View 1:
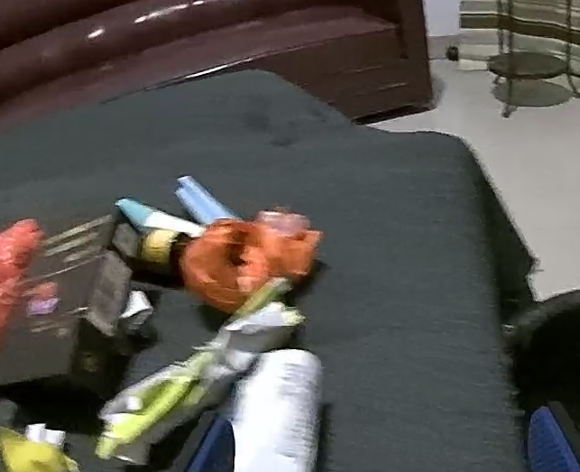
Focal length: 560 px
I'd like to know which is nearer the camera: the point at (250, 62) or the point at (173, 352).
I'd say the point at (173, 352).
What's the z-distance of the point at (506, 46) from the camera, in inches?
Approximately 71.9 in.
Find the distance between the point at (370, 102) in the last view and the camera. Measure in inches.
68.2 in or so.
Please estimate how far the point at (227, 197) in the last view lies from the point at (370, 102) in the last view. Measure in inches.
Roughly 59.0 in.
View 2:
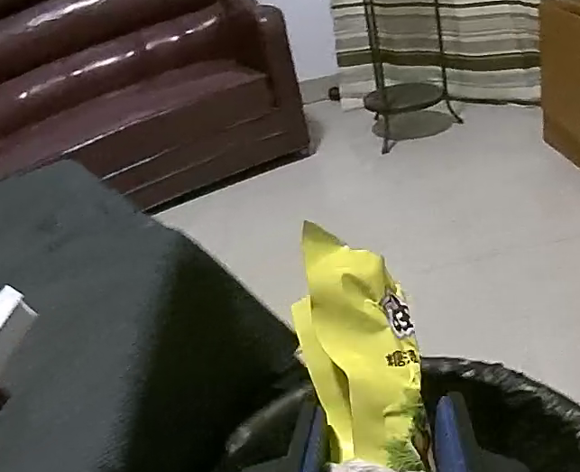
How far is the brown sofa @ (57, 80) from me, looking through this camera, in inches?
Its depth is about 72.2 in.
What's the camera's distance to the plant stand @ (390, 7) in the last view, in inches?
Approximately 72.0 in.
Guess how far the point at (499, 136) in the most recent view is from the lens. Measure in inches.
65.5 in, roughly.
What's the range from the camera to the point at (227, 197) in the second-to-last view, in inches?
It's about 12.6 in away.
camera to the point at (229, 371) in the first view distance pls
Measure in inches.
The depth is 7.4 in.
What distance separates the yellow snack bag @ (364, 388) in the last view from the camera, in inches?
The depth is 4.1 in.
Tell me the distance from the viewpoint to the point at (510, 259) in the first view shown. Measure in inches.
It's about 14.0 in away.
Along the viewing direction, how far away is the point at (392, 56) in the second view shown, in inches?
Somewhere near 75.8 in.
